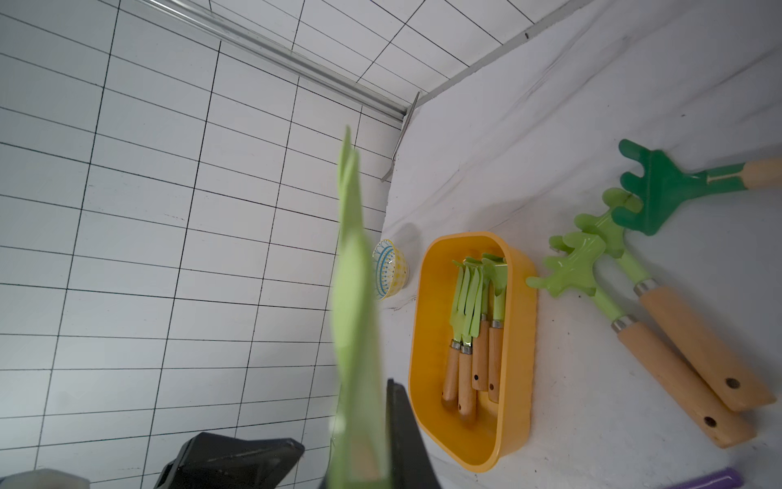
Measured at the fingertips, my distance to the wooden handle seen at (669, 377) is 0.245 m.
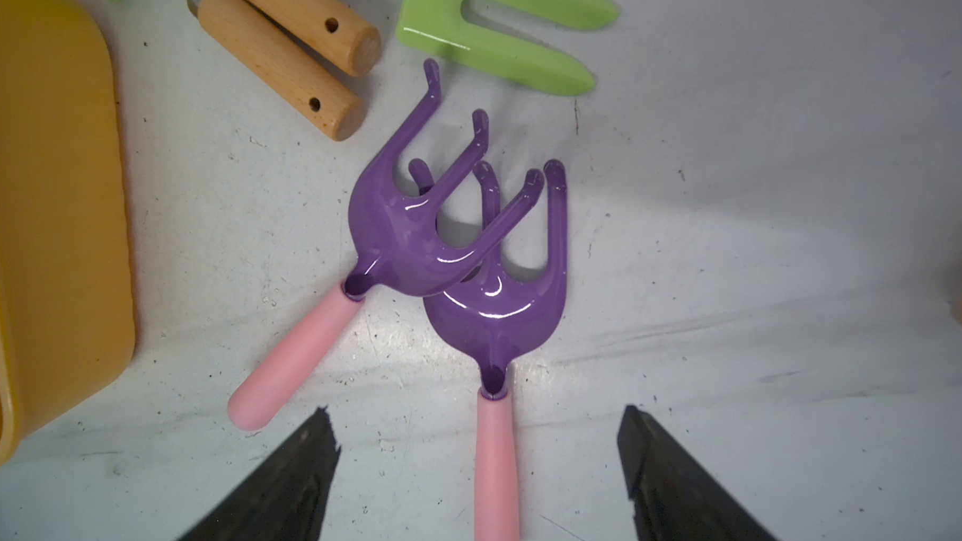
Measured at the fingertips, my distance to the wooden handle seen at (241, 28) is 0.182 m.
